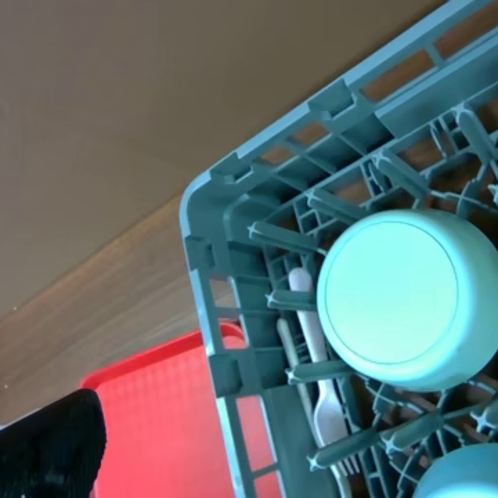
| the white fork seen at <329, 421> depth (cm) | 34 |
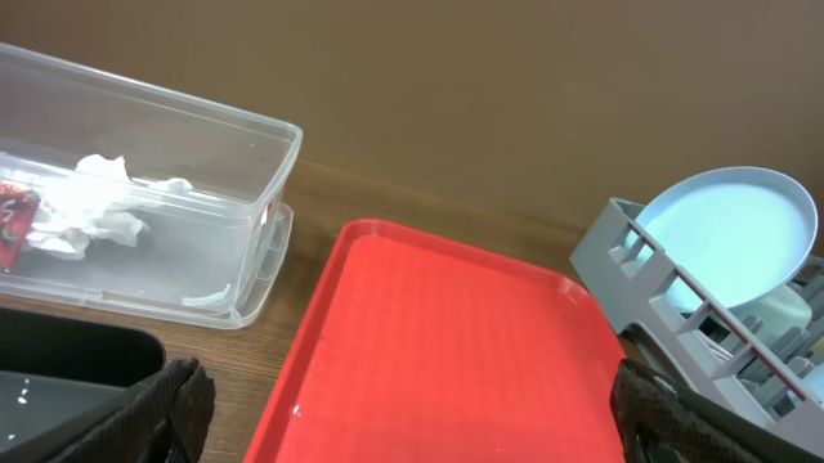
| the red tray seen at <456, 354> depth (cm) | 36 |
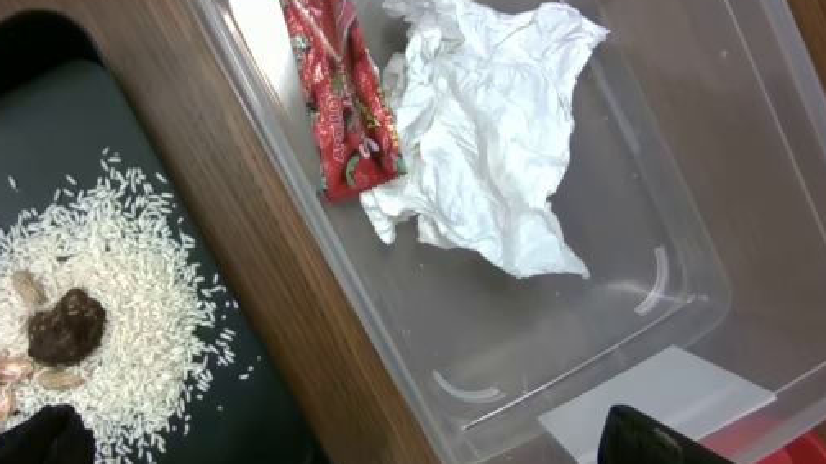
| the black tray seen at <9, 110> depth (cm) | 27 |
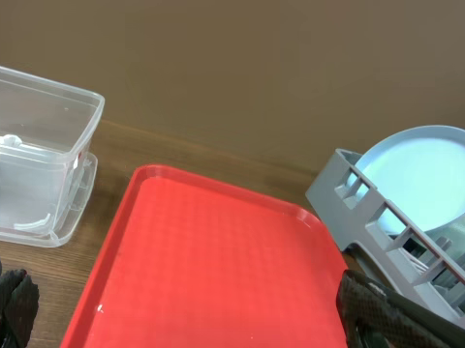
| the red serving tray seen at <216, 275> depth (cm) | 34 |
